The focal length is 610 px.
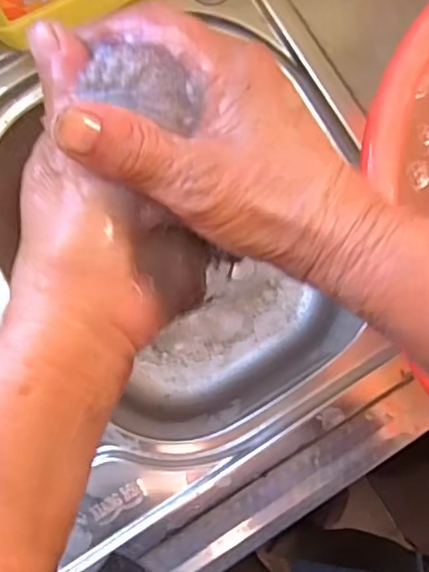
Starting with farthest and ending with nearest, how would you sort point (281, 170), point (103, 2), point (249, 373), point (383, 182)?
1. point (249, 373)
2. point (103, 2)
3. point (383, 182)
4. point (281, 170)

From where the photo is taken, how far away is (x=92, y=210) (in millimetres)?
207

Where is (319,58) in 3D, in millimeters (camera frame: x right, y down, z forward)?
(86, -186, 494)

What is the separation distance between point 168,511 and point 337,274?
30.9cm

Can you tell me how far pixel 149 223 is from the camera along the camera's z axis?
0.699 feet

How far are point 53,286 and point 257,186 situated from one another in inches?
2.93

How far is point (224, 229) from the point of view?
204mm

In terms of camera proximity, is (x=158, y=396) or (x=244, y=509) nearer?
(x=244, y=509)

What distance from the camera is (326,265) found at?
0.684ft

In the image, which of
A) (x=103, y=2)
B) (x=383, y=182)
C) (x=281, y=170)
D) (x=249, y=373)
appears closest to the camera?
(x=281, y=170)

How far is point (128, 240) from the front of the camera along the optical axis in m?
0.214

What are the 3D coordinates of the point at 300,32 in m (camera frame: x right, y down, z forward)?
(0.070, -0.208, 0.495)

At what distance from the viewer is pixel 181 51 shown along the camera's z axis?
210 millimetres

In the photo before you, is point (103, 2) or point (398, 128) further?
point (103, 2)

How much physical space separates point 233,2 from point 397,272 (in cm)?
38.2

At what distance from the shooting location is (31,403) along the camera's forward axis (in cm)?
20.1

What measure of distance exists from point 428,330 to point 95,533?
0.341 meters

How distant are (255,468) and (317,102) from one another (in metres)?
0.297

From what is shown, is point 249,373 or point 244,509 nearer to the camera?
point 244,509

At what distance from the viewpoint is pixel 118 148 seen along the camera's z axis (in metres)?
0.191

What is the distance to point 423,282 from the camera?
199 millimetres

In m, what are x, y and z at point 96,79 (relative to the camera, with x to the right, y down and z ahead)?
(-0.040, -0.070, 0.207)

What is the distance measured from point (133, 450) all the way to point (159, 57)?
1.111 feet
